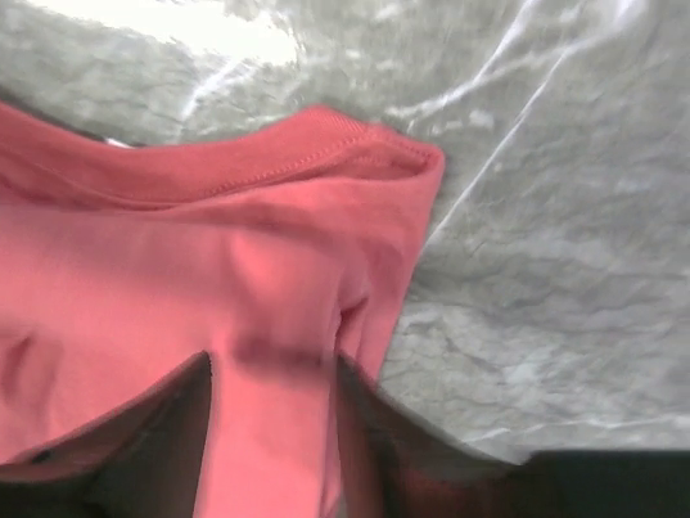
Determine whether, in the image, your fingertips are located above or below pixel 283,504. The fingertips appear above pixel 283,504 in the image.
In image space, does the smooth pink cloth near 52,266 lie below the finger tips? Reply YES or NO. NO.
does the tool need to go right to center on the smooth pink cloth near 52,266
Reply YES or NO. NO.
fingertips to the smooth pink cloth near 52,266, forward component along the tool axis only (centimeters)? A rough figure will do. About 6 centimeters along the axis.
